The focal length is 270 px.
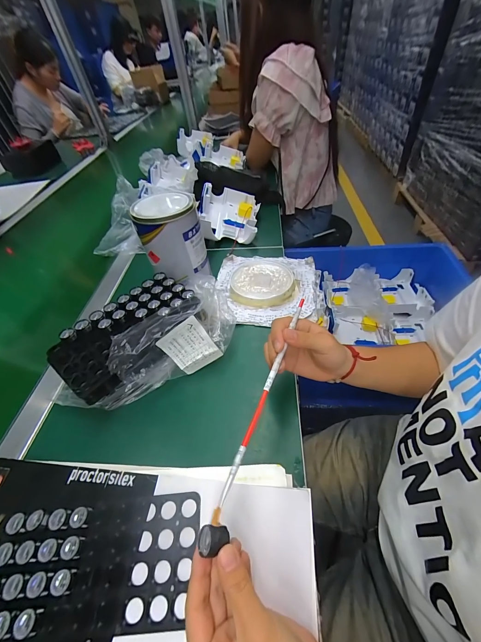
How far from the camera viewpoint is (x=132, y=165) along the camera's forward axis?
4.871 feet

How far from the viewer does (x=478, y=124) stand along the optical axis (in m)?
1.32

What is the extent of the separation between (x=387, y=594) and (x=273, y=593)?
0.23 metres

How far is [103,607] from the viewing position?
0.742ft

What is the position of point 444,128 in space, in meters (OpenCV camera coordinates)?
(1.188, -1.109, 1.533)

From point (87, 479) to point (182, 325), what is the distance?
206 mm

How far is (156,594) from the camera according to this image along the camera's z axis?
0.23 m

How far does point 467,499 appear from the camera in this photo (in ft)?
0.70

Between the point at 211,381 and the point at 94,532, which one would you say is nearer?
the point at 94,532

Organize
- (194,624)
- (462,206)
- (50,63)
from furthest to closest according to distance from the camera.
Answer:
(50,63), (462,206), (194,624)

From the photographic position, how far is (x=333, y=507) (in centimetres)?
43.0

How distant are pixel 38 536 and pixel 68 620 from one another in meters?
0.08

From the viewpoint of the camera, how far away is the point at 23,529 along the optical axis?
0.877ft

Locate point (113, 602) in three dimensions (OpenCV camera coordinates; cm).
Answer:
(-11.1, 24.9, 22.8)

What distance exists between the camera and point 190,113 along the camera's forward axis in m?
1.23

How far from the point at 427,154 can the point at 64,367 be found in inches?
89.37

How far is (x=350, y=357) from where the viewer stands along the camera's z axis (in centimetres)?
33.9

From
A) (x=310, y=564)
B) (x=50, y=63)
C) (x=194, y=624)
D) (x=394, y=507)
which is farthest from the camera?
(x=50, y=63)

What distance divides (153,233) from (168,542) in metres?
0.40

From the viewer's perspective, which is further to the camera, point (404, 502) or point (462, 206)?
point (462, 206)

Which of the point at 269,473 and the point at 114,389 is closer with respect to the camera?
the point at 269,473

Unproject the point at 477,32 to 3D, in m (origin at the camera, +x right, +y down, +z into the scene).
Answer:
(1.172, -1.415, 1.319)

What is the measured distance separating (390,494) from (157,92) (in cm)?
257.7
